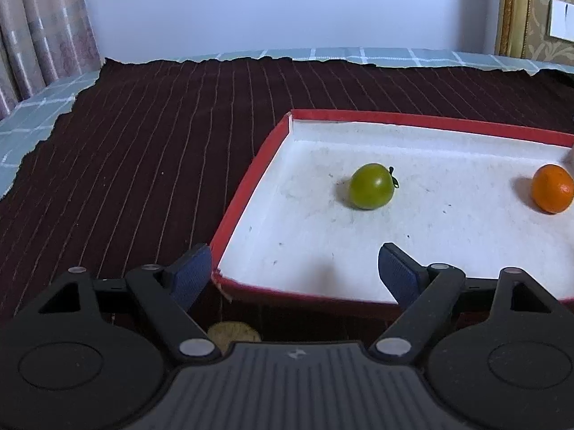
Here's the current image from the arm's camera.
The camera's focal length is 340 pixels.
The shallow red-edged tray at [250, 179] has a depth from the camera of 24.3cm.
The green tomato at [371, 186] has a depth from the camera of 23.5cm.
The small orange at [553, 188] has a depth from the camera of 21.0cm.
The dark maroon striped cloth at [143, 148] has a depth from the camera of 34.6cm.
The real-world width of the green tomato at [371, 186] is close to 3.5cm.
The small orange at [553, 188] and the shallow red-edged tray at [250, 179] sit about 24.0cm from each other.
